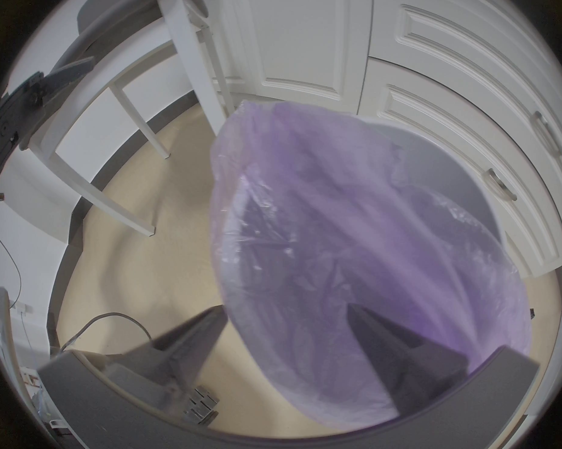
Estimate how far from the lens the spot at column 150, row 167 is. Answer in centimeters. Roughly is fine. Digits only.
55
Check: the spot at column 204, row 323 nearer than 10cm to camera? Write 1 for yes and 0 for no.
1
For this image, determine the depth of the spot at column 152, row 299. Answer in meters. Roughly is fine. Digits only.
0.31
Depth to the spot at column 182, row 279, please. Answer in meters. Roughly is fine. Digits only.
0.32
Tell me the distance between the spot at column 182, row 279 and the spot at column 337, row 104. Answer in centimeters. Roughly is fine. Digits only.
60
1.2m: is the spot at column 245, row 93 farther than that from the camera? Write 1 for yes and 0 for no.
0
